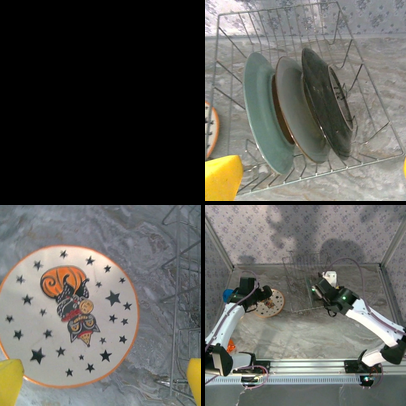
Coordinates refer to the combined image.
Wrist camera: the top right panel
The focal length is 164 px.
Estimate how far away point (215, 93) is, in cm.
46.1
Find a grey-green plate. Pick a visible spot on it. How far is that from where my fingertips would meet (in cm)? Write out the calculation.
Where the fingertips would meet: at (323, 162), depth ≈ 9.3 cm
Grey-green plate: at (294, 113), depth ≈ 23.4 cm
Forward = object depth - fingertip depth = 23.4 - 9.3 = 14.1 cm
Right of the fingertips ≈ -4.0 cm
Down from the fingertips ≈ -1.7 cm
Straight-line distance = sqrt(forward^2 + right^2 + down^2) = sqrt(14.1^2 + (-4.0)^2 + (-1.7)^2) = 14.8 cm
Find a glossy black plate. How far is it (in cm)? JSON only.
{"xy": [323, 109], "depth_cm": 23.3}
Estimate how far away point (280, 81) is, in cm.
23.8
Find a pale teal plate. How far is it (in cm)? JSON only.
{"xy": [260, 113], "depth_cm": 21.9}
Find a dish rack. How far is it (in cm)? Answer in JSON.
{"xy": [278, 8], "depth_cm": 48.9}
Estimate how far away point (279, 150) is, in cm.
24.7
